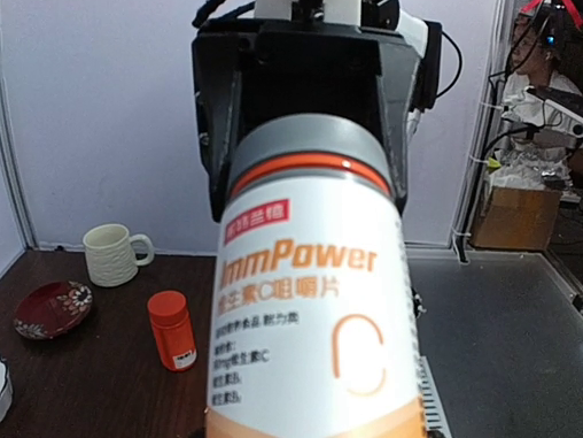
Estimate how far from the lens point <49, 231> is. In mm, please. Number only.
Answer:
821
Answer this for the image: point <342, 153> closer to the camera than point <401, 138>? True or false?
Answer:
true
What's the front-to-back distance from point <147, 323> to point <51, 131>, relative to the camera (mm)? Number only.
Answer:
129
